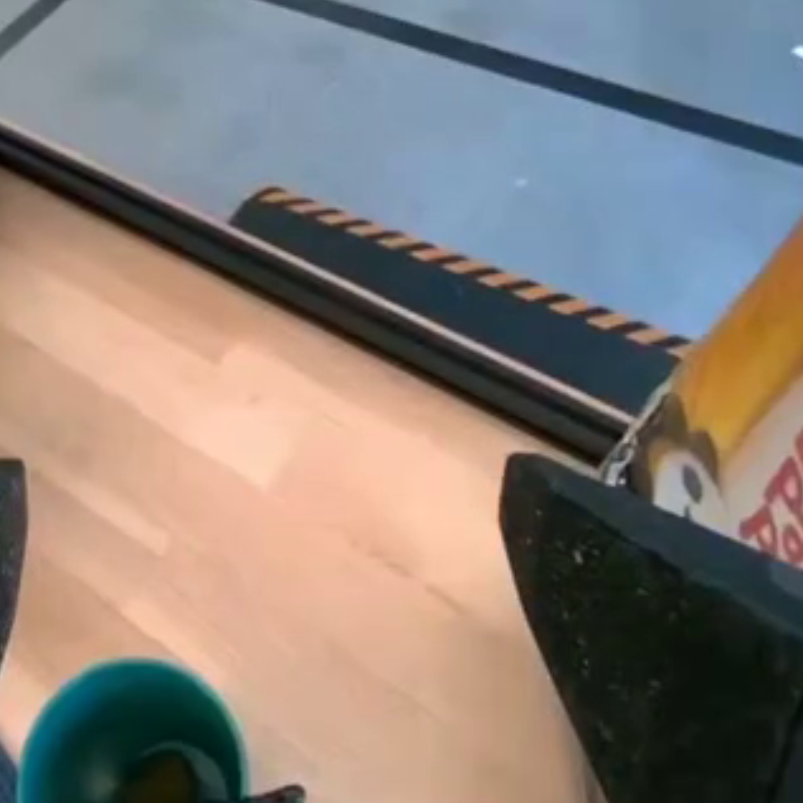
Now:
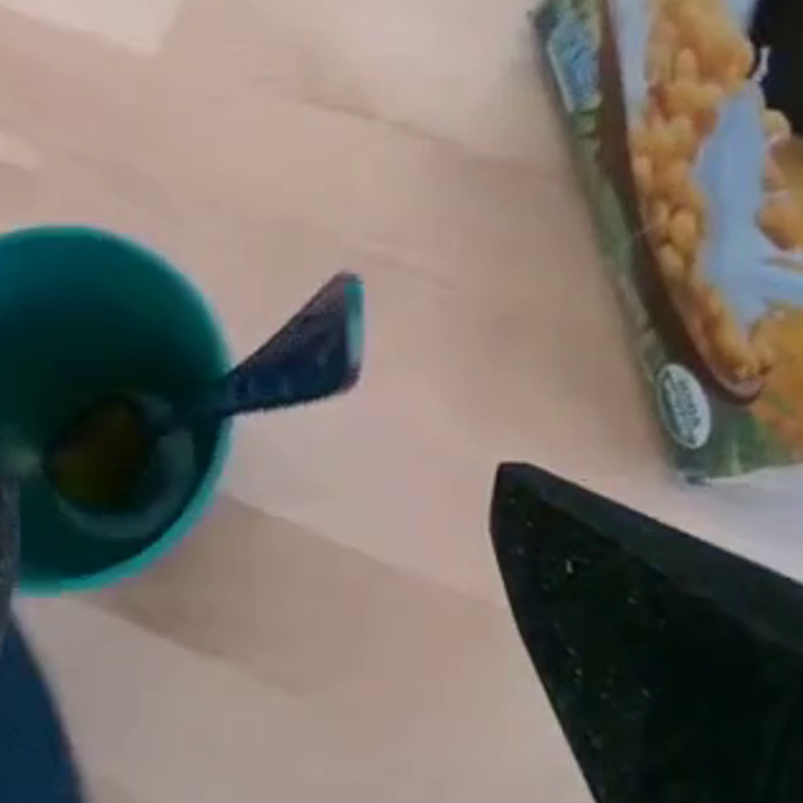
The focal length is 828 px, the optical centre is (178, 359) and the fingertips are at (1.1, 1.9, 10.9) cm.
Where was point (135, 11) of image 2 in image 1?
[256, 454]
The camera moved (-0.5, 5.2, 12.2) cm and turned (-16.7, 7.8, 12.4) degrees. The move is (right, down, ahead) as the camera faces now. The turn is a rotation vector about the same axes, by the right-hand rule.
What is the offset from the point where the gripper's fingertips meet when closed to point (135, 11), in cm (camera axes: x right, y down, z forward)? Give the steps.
Match in image 1: (256, 454)
Lens distortion: small
Corrected for the turn = (256, 454) rotated by (16.7, -7.8, -12.4) degrees = (136, 205)
Disparity in y = 205 - 11 = 194 px
Pixels from centre = 205 - 359 = -154 px
Depth = (focal length * move down - pixels from centre * move ahead) / disparity = (828 * 5.2 - (-154) * 12.2) / 194 = (4305.6 - (-1878.8)) / 194 = 6184.4 / 194 = 31.9 cm
Right of the camera = (x - centre x) * depth / focal length = (135 - 178) * 31.9 / 828 = -1.7 cm
Down from the camera = (y - centre y) * depth / focal length = (11 - 359) * 31.9 / 828 = -13.4 cm
Offset = (right, down, depth) - fingertips = (-1.7, -13.4, 31.9) - (1.1, 1.9, 10.9) = (-2.8, -15.3, 21.0) cm
Would closing now pinch that exact spot? no
